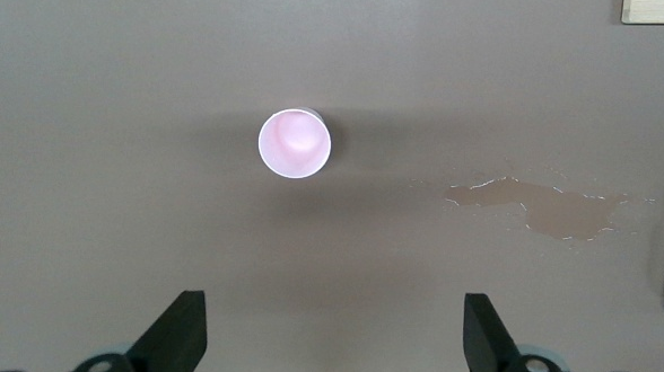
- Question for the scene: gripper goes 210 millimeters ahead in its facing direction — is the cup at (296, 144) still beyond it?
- yes
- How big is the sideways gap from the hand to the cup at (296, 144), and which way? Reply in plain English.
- To line the gripper up with the cup at (296, 144), it needs to move 7.5 centimeters to the left.
